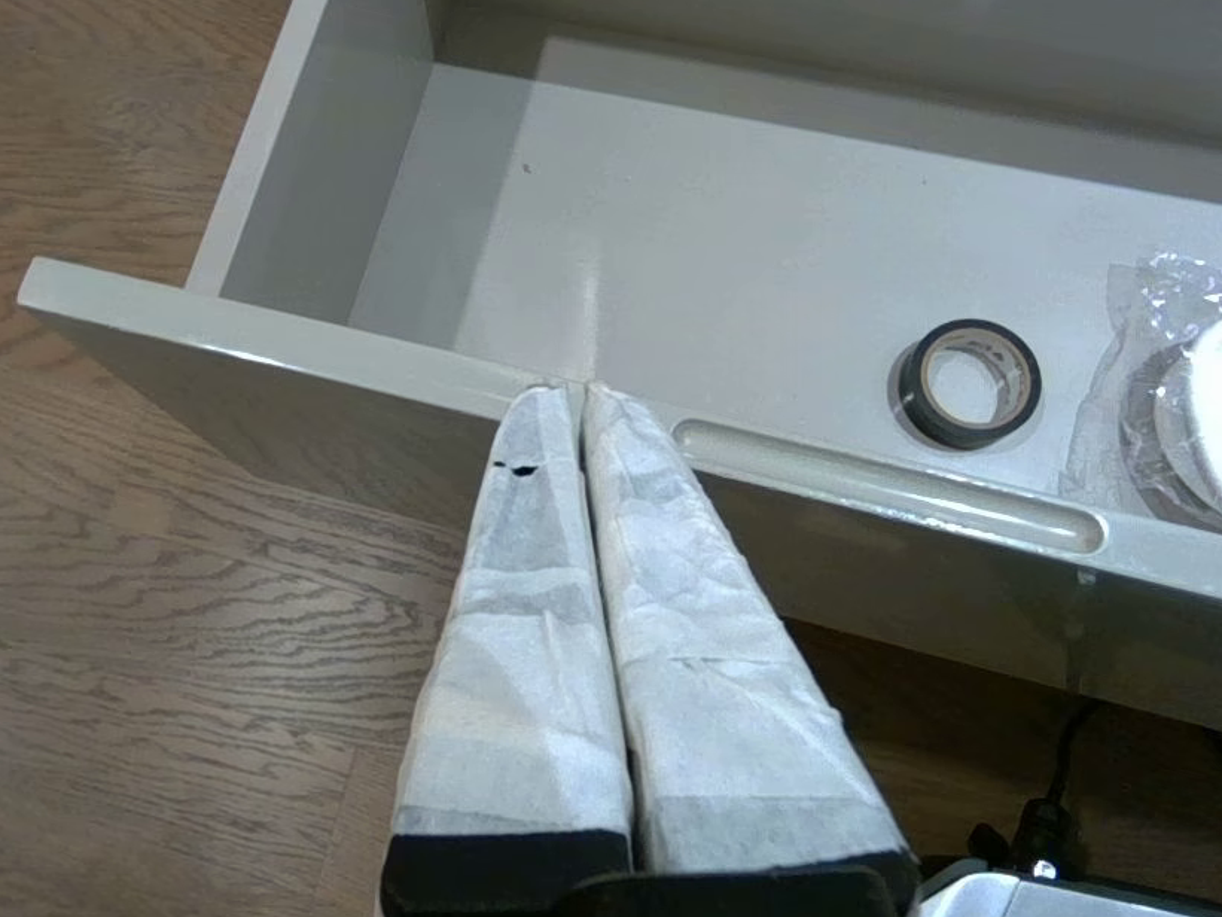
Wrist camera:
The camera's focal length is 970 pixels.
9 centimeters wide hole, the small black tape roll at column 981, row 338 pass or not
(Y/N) Y
